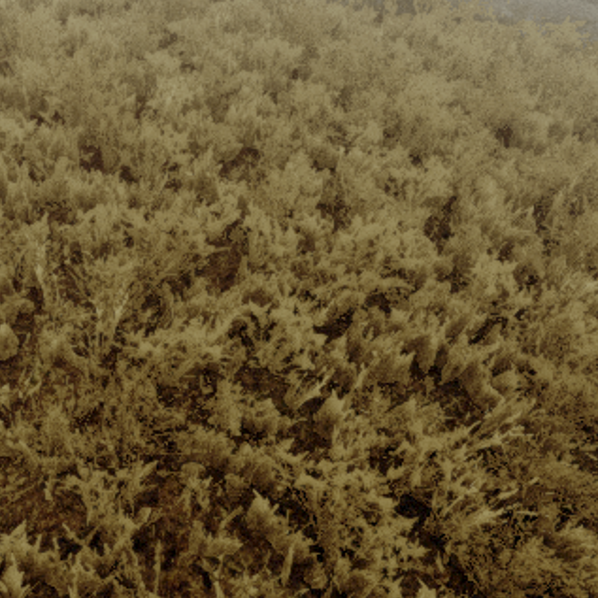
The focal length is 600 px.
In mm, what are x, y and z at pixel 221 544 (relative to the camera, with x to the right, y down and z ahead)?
(-421, 1216, 3244)

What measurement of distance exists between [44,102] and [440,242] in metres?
3.85

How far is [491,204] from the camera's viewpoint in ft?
19.1

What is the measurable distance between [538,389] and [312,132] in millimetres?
3161

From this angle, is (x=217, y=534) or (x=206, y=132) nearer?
(x=217, y=534)

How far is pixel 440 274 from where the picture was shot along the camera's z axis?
5379mm

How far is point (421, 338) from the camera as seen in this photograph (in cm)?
468

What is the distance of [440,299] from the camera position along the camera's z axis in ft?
16.1

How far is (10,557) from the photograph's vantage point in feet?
9.18

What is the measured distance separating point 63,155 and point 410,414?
328 cm

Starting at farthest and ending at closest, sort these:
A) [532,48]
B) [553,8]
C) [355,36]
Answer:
[553,8] > [532,48] > [355,36]

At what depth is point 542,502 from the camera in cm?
409

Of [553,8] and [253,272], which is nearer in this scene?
[253,272]

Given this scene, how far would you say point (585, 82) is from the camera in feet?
25.9

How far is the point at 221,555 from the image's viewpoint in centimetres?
316

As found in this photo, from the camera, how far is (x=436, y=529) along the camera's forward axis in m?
3.89

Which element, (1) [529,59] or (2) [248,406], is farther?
(1) [529,59]

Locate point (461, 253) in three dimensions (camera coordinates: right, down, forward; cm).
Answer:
(134, -43, 556)

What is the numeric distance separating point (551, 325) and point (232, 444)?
8.38ft

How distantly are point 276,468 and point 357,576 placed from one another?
2.19ft

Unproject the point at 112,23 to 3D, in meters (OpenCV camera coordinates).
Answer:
(-2.08, -3.10, 6.19)

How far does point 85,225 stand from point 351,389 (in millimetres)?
2142

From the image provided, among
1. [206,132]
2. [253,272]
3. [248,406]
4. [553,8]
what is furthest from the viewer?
[553,8]
